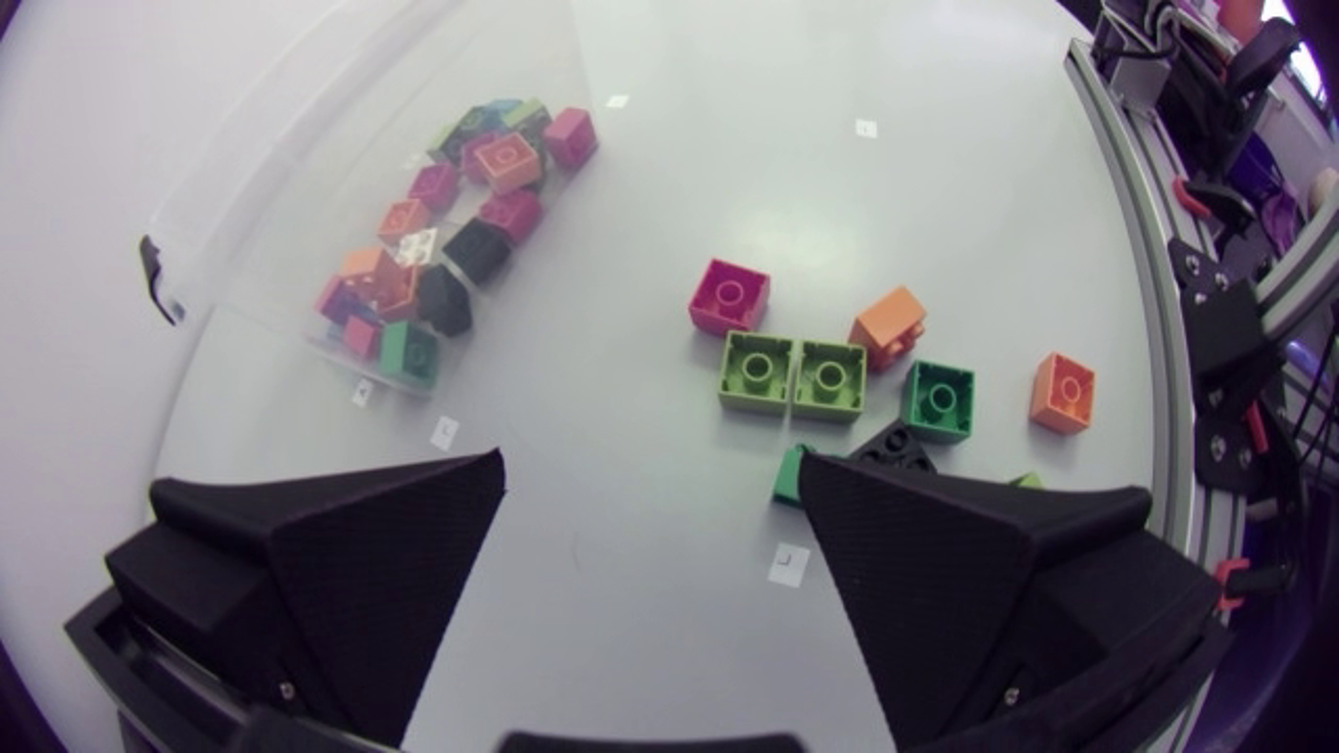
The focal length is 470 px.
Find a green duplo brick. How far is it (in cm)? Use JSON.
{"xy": [942, 385], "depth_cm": 18.7}
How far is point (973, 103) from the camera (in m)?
0.280
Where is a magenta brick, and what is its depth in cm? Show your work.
Pixel: (727, 304)
Edge pixels: (718, 333), (739, 267)
Apparent size = sqrt((739 - 718)**2 + (333 - 267)**2) = 69 px
True size ~ 3.6 cm
Distance from the camera = focal length * true size / apparent size = 470 * 3.6 / 69 = 24.5 cm
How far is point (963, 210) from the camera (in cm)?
24.3
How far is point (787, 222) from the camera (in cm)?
26.5
